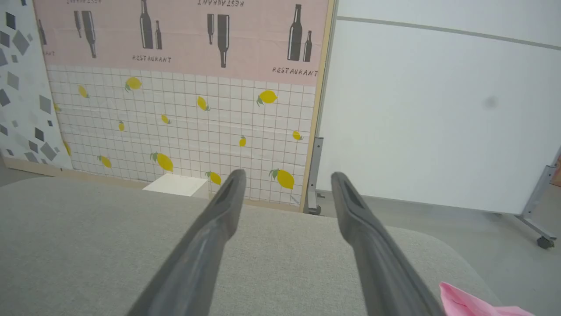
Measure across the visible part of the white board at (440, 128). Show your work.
Real size ≈ 78.7 cm
Edge pixels: (431, 203), (453, 34)
Size in pixels = sqrt((453 - 431)^2 + (203 - 34)^2) = 170 px
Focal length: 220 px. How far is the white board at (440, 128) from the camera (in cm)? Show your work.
Distance from the camera = focal length * real size / size in pixels = 220 * 78.7 / 170 = 101.8 cm
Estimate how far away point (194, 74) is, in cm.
85.8
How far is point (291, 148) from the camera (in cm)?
91.0
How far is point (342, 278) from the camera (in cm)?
31.8
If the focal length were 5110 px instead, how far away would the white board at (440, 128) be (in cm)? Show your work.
Distance from the camera = focal length * real size / size in pixels = 5110 * 78.7 / 170 = 2365.6 cm
